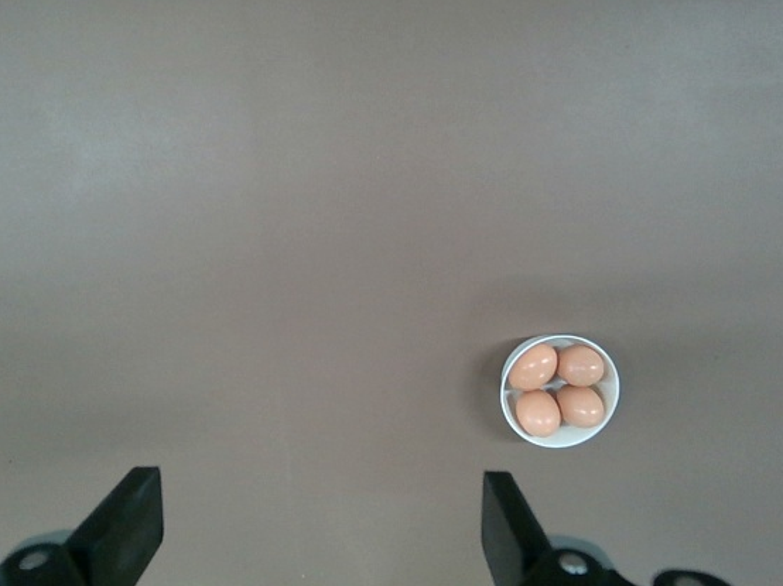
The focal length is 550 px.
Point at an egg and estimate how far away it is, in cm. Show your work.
Position in the image: (536, 407)
Edges: (538, 390), (538, 435)
Span in pixels = 435 - 390 = 45 px
Actual span: about 4.4 cm
Distance = focal length * actual span / span in pixels = 550 * 4.4 / 45 = 53.8 cm
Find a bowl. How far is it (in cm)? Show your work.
Position in the image: (571, 435)
Edges: (501, 391), (618, 391)
Span in pixels = 618 - 501 = 117 px
Actual span: about 11.5 cm
Distance = focal length * actual span / span in pixels = 550 * 11.5 / 117 = 54.1 cm
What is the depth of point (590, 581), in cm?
9.9
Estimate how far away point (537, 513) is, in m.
0.616
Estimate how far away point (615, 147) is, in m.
0.546
